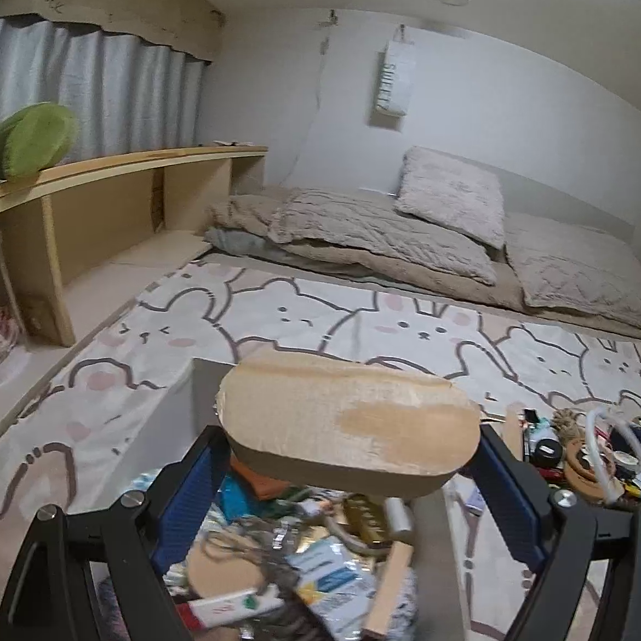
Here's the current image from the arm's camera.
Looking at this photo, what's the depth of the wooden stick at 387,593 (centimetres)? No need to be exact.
20 centimetres.

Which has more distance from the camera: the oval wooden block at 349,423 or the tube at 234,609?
The tube.

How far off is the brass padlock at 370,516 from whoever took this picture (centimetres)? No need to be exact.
28 centimetres.

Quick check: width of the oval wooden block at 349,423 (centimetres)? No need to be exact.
4 centimetres.

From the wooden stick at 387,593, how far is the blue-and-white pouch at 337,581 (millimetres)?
41 millimetres.

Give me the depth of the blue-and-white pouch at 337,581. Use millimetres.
216 millimetres.

